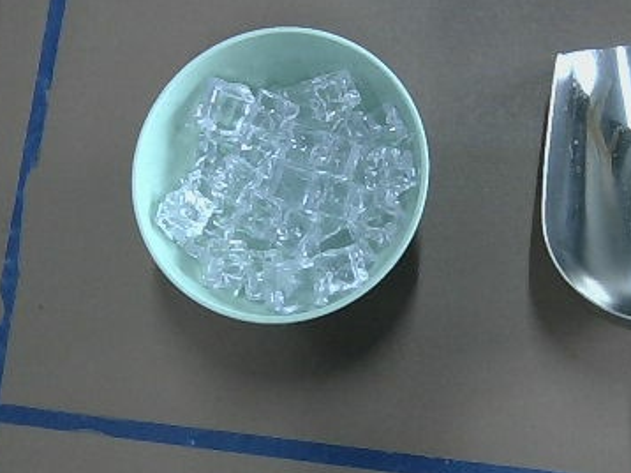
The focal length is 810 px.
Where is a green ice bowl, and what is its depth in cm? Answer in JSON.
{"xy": [272, 55], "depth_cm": 38.3}
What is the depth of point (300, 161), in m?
0.38
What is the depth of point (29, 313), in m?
0.43
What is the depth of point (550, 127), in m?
0.37
